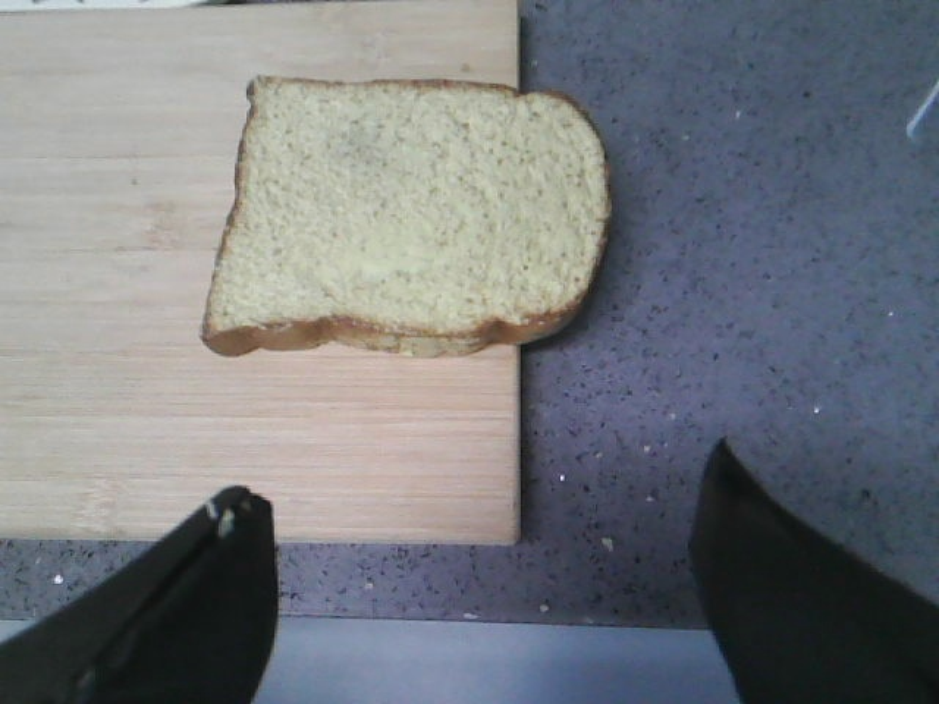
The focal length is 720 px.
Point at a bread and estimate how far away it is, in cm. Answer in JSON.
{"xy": [421, 219], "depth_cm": 26.5}
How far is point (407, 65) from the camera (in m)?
0.315
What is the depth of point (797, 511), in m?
0.248
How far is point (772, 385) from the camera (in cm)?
26.5
